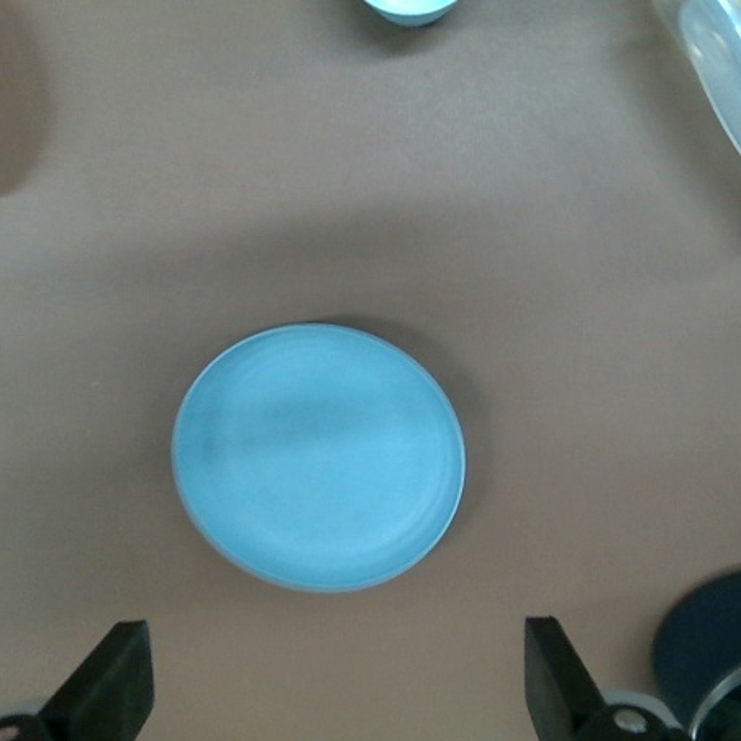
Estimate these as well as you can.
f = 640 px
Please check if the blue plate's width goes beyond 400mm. no
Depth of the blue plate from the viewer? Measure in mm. 451mm
